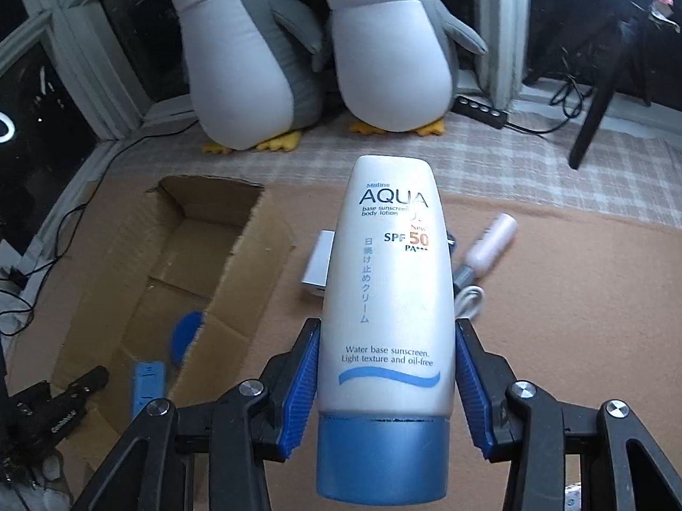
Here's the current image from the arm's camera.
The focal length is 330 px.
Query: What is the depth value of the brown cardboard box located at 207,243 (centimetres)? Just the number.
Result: 28.6
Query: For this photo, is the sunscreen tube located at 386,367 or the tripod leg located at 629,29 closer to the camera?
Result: sunscreen tube
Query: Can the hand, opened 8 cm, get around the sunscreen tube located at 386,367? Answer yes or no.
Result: Yes.
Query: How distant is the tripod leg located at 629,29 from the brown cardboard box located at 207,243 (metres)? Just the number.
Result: 0.451
